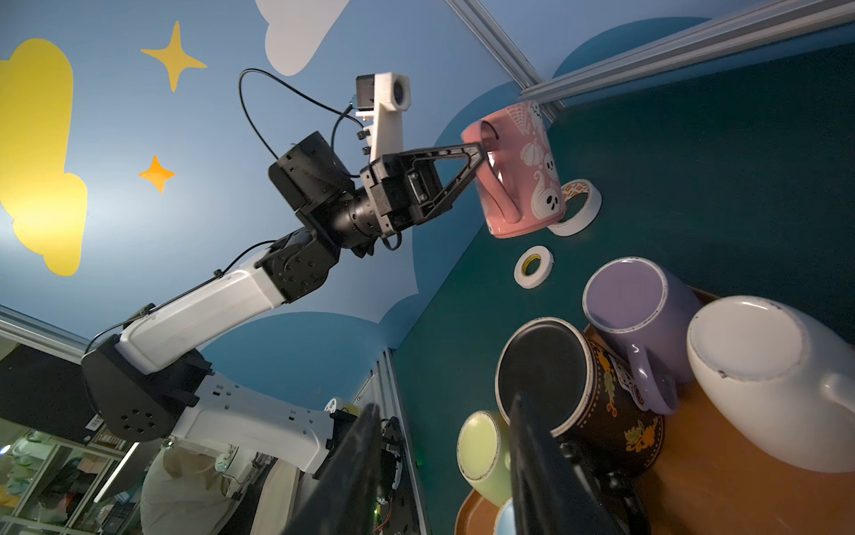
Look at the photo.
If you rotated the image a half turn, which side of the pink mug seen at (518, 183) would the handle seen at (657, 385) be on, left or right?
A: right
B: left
B
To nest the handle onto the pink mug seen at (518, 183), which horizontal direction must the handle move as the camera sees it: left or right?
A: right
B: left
B
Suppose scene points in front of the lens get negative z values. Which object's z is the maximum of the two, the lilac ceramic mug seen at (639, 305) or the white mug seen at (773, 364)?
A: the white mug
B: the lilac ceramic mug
A
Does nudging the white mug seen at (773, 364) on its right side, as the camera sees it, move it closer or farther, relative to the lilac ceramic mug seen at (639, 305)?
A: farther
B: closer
B
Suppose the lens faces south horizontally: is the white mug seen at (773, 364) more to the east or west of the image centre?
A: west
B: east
A
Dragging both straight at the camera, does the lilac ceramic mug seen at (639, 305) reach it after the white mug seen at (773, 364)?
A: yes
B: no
A
